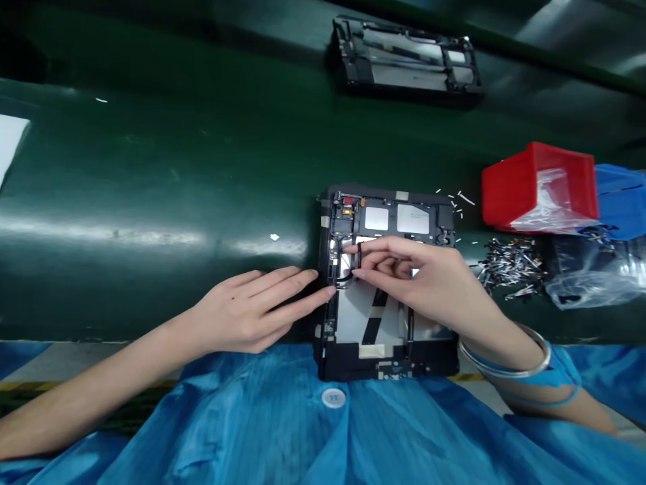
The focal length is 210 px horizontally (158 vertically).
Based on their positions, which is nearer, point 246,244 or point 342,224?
point 342,224

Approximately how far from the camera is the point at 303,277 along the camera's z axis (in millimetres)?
178

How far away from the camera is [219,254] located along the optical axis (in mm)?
229

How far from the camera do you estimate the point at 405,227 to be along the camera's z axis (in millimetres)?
239

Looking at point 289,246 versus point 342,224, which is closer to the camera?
point 342,224

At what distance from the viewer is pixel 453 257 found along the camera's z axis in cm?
15.9

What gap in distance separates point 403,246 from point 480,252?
0.241 m

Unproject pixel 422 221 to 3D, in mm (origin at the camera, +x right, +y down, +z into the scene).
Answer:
(111, -31, 248)

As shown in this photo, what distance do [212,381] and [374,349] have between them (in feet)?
0.578

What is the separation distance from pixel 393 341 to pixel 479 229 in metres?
0.261

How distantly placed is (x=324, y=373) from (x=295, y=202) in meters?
0.240

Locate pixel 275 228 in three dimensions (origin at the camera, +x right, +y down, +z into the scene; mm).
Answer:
(-60, -23, 254)

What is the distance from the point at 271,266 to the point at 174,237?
117mm

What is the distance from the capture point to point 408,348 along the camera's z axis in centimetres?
21.8

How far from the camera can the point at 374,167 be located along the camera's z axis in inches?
11.93

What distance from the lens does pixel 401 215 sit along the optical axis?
0.788 ft

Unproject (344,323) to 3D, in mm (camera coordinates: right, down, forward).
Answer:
(20, 103, 205)

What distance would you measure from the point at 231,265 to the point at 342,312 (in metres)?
0.138

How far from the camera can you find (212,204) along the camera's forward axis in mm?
238

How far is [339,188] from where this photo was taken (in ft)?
0.735
